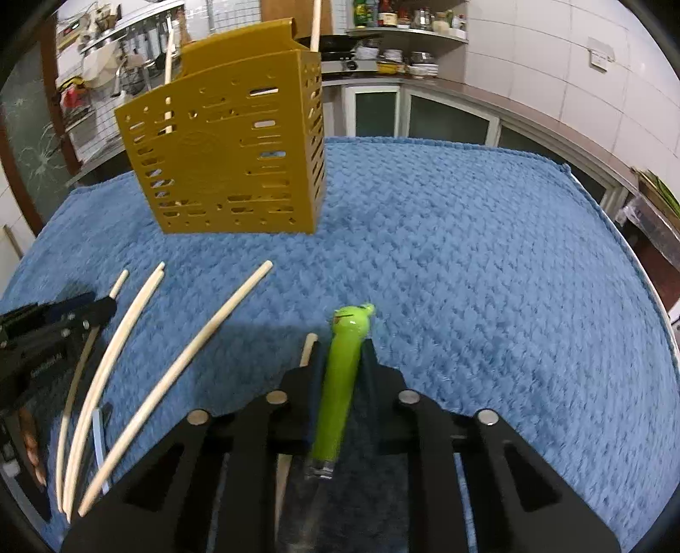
Give me the depth of pixel (306, 224).
~187 millimetres
How much distance lies between pixel (481, 89) and pixel (225, 256), point to point?
~1666 millimetres
If I'm looking through this camera, how far away is pixel (436, 170)?
~260 millimetres
